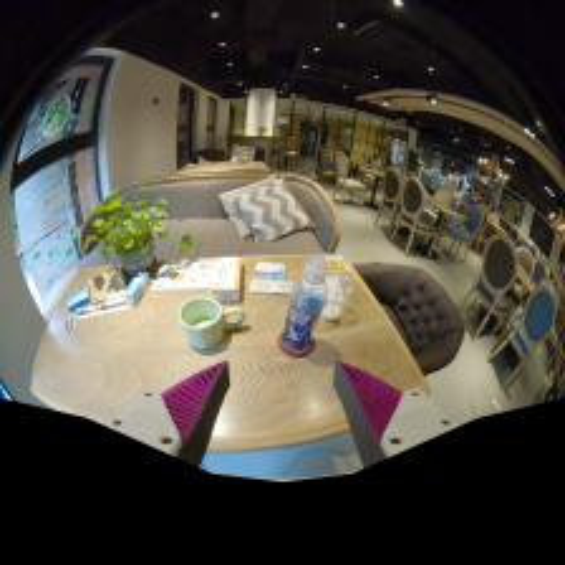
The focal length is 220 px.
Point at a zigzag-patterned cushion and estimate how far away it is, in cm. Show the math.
Position in the image: (263, 208)
Endpoints: (232, 222), (297, 200)
Apparent size = √((297 − 232)² + (222 − 200)²) = 69 px
Physical size ≈ 46.2 cm
Distance from the camera = focal length × physical size / apparent size = 220 × 46.2 / 69 = 147.3 cm
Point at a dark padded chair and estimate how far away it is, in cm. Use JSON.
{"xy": [417, 308], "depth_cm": 89.9}
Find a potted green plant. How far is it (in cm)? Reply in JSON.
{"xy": [124, 233], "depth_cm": 52.4}
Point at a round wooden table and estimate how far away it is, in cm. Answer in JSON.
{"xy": [266, 379], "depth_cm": 43.3}
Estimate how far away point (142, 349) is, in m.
0.438
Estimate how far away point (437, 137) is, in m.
3.821
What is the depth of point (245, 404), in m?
0.380
